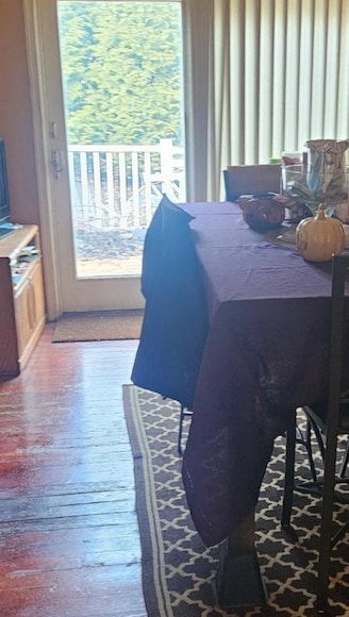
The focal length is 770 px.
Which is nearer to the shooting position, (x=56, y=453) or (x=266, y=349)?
(x=266, y=349)

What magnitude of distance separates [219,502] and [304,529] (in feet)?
2.11

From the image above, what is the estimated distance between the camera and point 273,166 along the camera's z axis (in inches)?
151

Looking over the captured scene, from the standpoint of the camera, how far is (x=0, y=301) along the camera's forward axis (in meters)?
3.91

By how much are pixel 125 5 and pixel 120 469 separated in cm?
284

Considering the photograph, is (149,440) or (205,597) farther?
(149,440)

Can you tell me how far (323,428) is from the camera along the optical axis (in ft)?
6.90

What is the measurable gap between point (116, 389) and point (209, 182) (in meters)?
1.62

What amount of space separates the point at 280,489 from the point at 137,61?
9.40 feet

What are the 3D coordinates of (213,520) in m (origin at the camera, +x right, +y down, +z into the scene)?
(0.10, 0.56, 2.02)

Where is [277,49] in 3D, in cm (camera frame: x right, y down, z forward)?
(61, -154, 458)

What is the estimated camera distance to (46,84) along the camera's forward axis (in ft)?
15.0

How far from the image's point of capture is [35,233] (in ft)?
15.0

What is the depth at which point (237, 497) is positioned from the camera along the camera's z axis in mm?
2011

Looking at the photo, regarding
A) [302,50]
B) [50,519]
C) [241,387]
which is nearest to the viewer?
[241,387]

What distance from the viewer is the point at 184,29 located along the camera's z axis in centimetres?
453

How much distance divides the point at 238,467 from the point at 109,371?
2080mm

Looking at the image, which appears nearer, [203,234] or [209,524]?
[209,524]

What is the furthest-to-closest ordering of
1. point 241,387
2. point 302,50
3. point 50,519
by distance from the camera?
point 302,50
point 50,519
point 241,387

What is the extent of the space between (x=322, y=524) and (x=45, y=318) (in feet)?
10.1

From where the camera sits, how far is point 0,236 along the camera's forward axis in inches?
169

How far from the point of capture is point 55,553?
2440mm

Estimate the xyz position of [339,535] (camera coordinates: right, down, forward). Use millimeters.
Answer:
(493, 677, 2252)
